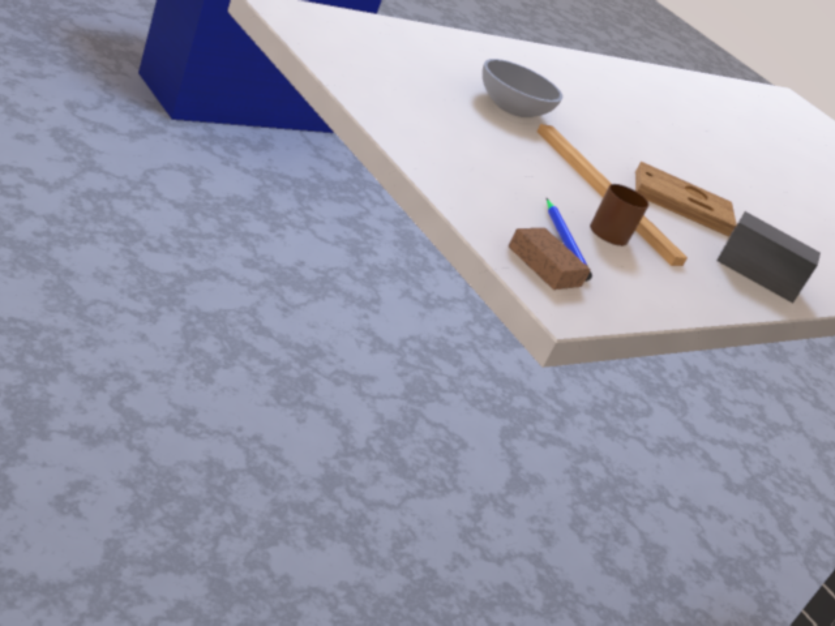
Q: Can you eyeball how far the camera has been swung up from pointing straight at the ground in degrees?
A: 59
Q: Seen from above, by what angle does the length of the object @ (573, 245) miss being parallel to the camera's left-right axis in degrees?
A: 80
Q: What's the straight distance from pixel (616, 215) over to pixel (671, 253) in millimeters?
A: 74
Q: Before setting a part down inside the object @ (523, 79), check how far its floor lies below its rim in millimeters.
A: 34
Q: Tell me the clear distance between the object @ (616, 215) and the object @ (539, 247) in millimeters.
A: 98
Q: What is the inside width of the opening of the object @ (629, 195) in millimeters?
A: 42
